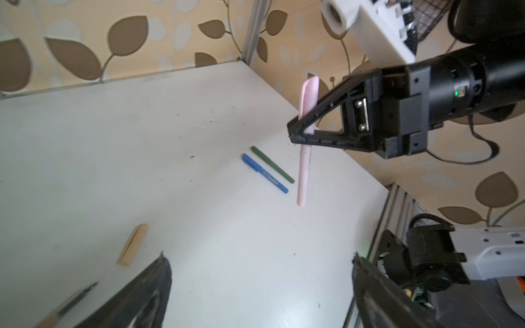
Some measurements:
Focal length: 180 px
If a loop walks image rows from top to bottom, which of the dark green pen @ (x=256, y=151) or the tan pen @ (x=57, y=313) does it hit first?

the dark green pen

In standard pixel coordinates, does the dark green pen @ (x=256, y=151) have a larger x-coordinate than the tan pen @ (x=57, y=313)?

yes

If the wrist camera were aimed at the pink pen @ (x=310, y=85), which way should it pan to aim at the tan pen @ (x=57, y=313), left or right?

left

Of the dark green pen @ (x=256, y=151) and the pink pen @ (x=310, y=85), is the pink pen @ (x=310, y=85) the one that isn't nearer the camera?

no

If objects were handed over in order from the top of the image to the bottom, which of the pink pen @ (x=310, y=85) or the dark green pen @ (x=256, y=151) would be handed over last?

the dark green pen

